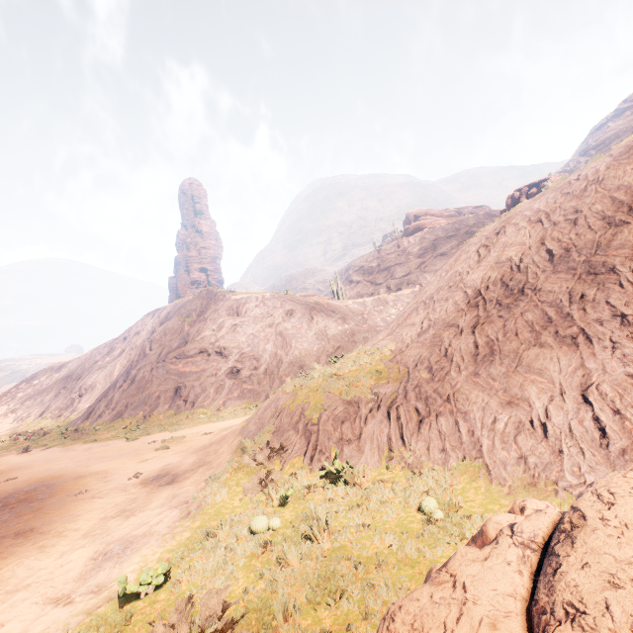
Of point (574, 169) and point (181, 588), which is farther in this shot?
point (574, 169)

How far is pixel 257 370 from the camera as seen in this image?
24469 millimetres

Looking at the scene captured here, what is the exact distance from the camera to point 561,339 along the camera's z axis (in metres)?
7.32

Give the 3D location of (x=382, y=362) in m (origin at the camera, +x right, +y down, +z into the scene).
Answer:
(2.44, 1.71, 11.73)

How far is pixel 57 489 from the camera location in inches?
437

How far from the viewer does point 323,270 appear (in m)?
76.6

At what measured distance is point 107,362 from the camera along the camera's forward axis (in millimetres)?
42469

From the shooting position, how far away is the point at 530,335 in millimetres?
7934

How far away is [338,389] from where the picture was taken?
10.5 m

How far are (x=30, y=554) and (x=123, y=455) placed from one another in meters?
8.06

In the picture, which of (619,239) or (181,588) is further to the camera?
(619,239)

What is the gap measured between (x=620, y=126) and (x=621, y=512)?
3049 inches

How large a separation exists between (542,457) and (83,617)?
798cm

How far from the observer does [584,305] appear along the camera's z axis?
7531 mm

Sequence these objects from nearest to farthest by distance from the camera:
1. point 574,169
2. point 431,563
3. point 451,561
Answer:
point 451,561
point 431,563
point 574,169

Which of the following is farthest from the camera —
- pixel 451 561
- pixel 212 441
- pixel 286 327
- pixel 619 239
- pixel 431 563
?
pixel 286 327

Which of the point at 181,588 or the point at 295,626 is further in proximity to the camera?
the point at 181,588

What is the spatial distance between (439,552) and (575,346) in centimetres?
536

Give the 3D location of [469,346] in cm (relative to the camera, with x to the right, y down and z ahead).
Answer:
(432, 85, 895)

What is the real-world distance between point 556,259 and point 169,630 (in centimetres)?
1155

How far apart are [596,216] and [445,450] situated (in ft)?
25.9

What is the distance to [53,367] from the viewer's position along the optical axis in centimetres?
5181

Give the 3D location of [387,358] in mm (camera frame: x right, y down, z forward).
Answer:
(2632, 1565, 11781)
